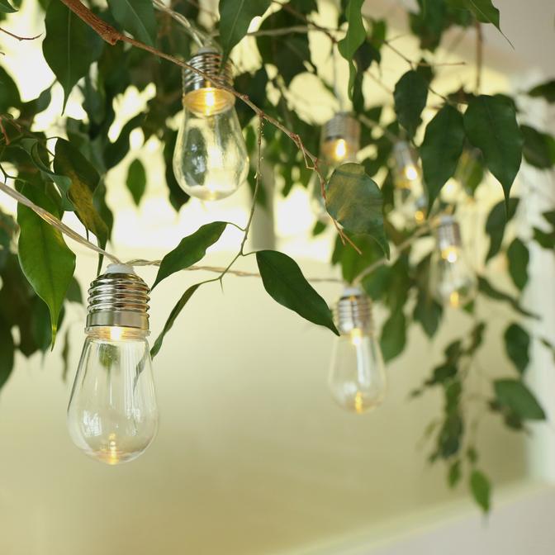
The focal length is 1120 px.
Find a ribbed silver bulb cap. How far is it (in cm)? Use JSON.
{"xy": [118, 299], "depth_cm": 47.9}
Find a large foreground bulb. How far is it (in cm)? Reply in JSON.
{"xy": [114, 372], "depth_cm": 47.5}
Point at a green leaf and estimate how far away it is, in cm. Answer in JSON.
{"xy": [44, 255], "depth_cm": 47.6}
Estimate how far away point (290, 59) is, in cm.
69.9
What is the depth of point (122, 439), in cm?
47.2
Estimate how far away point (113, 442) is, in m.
0.47
